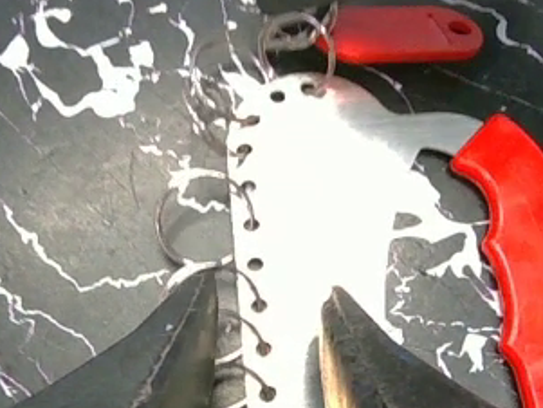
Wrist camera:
How far from the key at x=404, y=33 is pixel x=231, y=195 (cm)?
6.4 cm
Camera distance of pixel x=116, y=275 (cm)?
16.8 cm
I want to know how far pixel x=363, y=112 is from pixel x=527, y=105. Use cm.
4.5 cm
quick q: the key at x=404, y=33 under 40 cm from the cam? Yes or no?
yes
